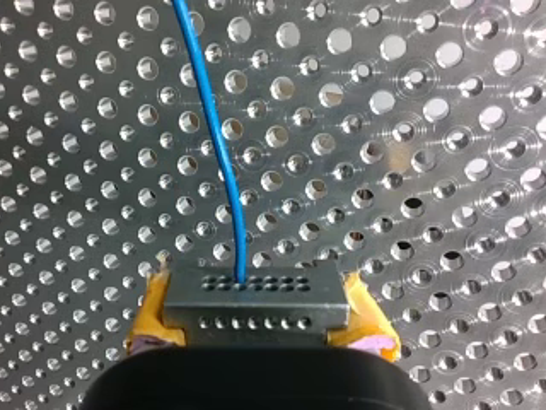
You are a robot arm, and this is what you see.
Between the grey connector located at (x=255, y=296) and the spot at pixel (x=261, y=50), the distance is 12.5 centimetres.
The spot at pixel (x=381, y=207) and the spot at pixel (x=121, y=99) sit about 12.4 centimetres from each other.
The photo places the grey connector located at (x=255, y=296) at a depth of 11.5 centimetres.
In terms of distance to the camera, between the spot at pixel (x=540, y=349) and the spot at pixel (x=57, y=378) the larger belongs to the spot at pixel (x=57, y=378).
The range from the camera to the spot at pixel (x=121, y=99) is 23.1 centimetres.
